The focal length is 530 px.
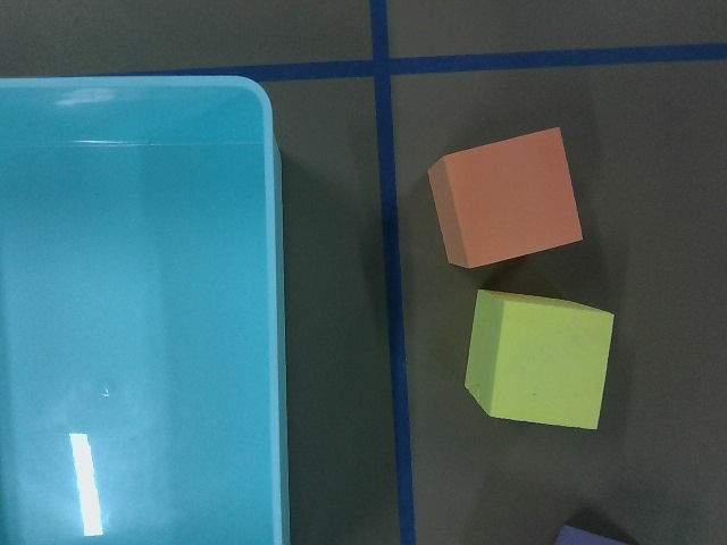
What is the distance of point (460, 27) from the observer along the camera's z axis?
1.069ft

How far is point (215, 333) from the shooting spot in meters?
0.334

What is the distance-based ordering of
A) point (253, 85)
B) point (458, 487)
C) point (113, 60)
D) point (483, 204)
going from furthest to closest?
point (458, 487) > point (113, 60) > point (483, 204) > point (253, 85)

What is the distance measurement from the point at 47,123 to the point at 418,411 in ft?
0.896

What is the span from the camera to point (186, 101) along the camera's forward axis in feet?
0.809

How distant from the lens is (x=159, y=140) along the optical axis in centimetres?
31.8

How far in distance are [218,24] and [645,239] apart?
0.300 meters

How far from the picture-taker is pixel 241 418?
33.9cm

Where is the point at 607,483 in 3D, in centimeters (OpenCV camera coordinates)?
(16.2, 13.9, 35.0)

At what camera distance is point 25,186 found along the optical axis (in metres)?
0.323

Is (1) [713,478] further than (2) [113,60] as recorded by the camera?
Yes

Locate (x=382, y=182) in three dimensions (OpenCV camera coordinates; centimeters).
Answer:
(1.2, -5.8, 33.2)

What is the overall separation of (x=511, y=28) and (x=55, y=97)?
258 millimetres

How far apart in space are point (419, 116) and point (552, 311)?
144 mm

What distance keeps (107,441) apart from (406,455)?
7.56 inches

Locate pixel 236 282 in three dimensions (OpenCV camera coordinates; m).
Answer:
(-0.080, 0.005, 0.333)

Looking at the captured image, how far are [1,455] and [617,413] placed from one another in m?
0.399

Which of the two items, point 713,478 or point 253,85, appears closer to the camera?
point 253,85

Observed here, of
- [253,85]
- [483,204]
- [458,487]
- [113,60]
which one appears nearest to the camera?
[253,85]

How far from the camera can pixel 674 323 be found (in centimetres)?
34.3

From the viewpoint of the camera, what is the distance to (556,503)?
1.151 feet

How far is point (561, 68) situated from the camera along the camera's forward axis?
32.9cm

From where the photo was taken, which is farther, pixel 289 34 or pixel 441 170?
pixel 289 34
